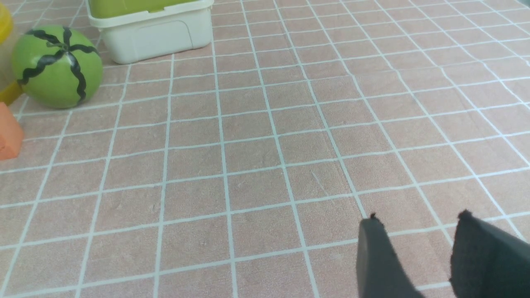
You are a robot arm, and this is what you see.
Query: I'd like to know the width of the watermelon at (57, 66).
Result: 8 cm
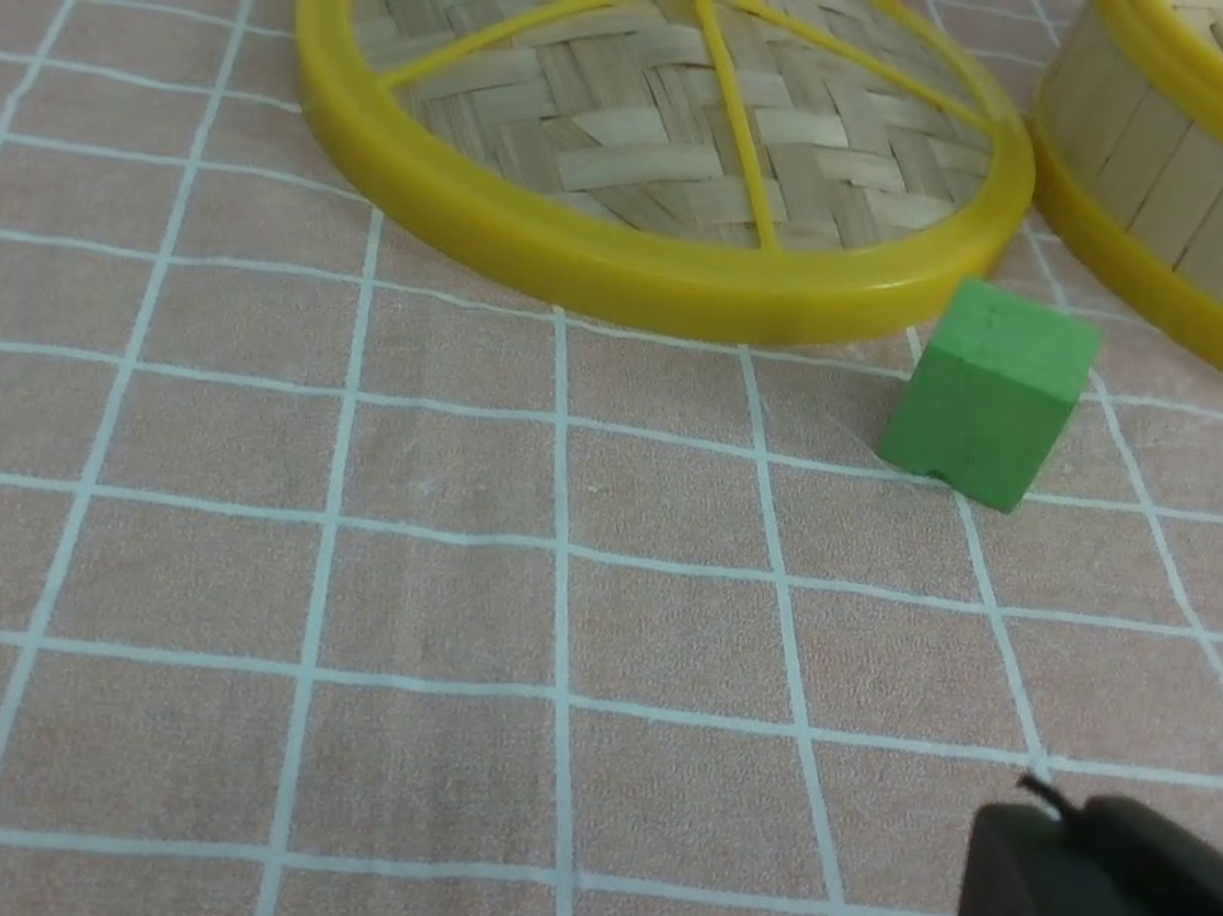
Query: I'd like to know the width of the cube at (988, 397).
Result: 4 cm
